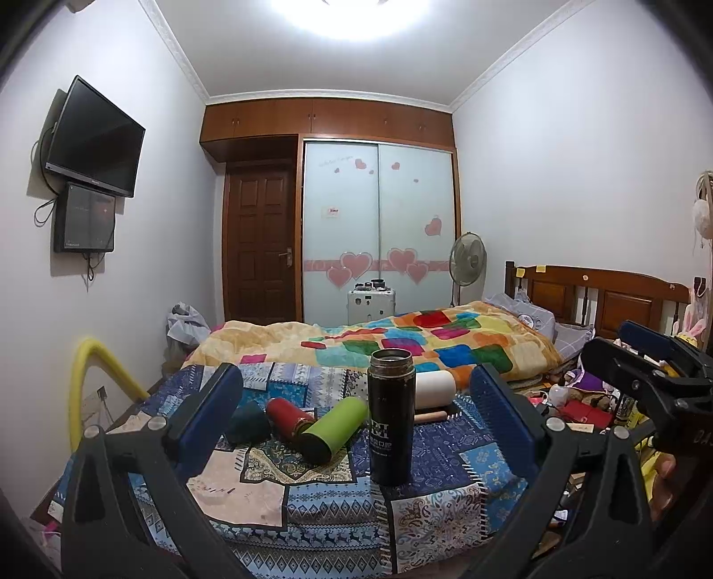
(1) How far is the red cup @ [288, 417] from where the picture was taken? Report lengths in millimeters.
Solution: 447 millimeters
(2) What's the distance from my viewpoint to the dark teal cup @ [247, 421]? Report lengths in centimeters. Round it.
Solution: 43 centimeters
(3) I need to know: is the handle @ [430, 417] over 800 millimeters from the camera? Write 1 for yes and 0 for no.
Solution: 0
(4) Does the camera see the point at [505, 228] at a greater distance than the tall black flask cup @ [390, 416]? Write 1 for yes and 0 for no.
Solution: 1
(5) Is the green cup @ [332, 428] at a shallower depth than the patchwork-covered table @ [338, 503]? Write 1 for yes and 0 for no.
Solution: 0
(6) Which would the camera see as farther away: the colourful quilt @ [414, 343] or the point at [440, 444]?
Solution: the colourful quilt @ [414, 343]
